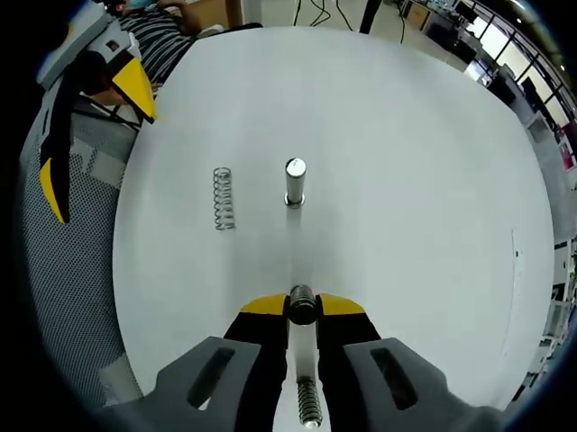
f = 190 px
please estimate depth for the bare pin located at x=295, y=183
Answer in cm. 11.3 cm
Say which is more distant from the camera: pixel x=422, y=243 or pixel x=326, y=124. pixel x=326, y=124
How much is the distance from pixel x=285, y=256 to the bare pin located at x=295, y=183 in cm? 6.2 cm
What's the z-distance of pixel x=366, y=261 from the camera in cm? 14.7 cm
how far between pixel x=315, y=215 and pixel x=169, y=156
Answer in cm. 16.7 cm
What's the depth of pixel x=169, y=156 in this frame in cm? 16.8 cm
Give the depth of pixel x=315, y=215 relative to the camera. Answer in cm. 15.6 cm
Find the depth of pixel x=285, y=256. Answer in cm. 14.7 cm
